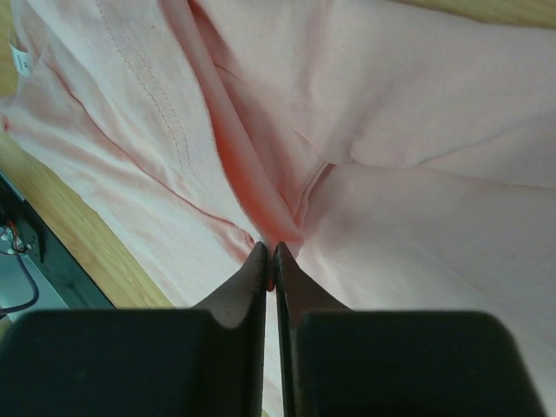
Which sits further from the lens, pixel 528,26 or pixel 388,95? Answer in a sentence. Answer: Pixel 388,95, it's more distant.
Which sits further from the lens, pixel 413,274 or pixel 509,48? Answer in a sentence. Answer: Pixel 413,274, it's more distant.
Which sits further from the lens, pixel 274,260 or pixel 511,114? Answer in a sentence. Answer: Pixel 274,260, it's more distant.
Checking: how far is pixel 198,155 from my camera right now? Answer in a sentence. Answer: I'd estimate 0.148 m.
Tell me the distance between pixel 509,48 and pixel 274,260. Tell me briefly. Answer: About 0.106 m, straight-line.
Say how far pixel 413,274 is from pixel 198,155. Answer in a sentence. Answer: It's about 0.109 m.
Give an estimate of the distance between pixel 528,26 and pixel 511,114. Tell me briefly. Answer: About 0.025 m, straight-line.
